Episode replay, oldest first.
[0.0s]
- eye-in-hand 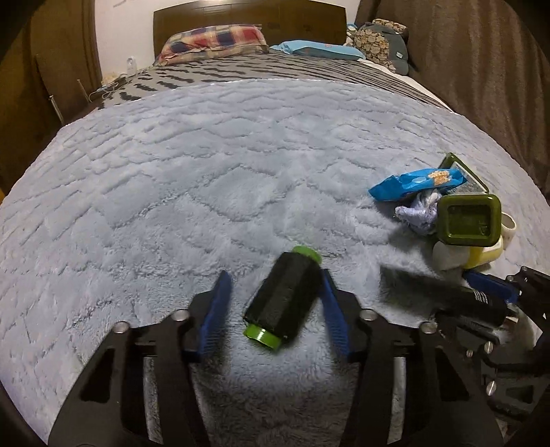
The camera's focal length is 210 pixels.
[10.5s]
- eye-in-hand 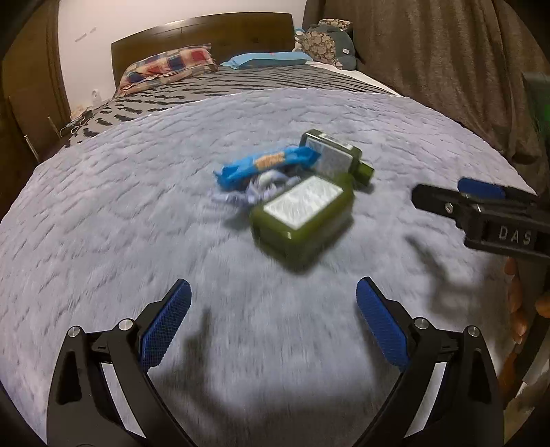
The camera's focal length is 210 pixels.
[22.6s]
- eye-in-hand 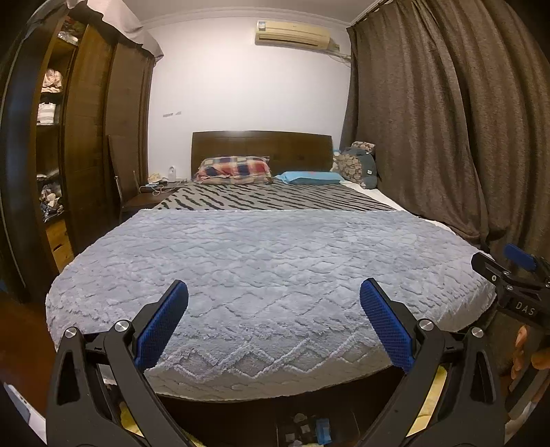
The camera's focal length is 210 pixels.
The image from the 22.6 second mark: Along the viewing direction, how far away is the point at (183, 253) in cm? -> 55.0 cm.
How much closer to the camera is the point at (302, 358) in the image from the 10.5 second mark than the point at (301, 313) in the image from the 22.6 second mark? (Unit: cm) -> 26.1 cm.
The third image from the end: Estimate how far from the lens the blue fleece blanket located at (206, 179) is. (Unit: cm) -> 17.1 cm.
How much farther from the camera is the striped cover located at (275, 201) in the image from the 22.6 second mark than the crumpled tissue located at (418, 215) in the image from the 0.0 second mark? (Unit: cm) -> 107.8 cm.
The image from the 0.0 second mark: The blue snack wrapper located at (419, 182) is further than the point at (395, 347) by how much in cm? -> 6.8 cm.
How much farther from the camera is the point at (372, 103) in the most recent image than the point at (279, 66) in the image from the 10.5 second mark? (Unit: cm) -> 52.4 cm.
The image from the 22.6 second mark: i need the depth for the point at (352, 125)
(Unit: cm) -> 205.2 cm.
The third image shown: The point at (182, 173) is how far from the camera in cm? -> 205.0 cm.
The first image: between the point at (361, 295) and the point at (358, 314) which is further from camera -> The point at (361, 295).
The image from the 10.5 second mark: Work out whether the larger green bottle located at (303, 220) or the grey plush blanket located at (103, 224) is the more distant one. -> The grey plush blanket.
